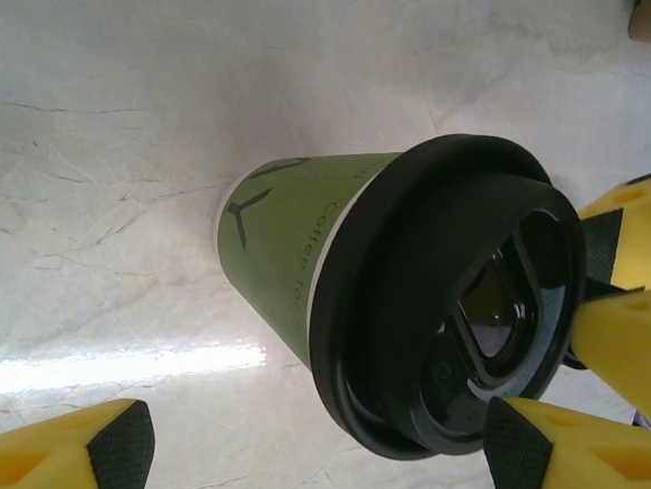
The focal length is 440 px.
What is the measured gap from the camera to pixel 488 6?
0.823 ft

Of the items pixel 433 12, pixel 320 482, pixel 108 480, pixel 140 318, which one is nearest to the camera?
pixel 108 480

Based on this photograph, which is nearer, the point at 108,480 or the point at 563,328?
the point at 108,480

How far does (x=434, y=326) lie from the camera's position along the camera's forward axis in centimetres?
8.6

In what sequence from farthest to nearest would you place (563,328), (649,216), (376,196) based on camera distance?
(649,216) > (563,328) > (376,196)

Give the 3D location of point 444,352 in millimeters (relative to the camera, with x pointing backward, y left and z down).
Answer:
(-97, -26, 24)

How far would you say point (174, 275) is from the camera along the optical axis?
182 mm

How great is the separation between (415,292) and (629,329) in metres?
0.055

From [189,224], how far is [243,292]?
0.040 m

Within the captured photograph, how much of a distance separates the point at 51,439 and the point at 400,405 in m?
0.065

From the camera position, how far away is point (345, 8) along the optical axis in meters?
0.200

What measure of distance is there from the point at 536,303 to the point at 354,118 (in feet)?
0.441

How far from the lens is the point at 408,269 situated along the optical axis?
0.091 metres

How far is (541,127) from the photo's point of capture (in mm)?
307

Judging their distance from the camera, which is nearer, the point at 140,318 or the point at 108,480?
the point at 108,480

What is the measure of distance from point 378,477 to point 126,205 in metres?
0.242

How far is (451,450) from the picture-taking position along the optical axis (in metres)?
0.105

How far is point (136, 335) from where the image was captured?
179 millimetres

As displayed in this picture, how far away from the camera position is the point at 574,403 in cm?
45.8

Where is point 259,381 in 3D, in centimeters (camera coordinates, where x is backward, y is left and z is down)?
(-22.0, 3.3, 6.9)

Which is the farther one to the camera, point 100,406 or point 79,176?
point 79,176

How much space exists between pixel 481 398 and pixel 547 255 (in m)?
0.039

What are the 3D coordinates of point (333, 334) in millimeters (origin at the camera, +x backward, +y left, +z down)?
(-95, -2, 19)
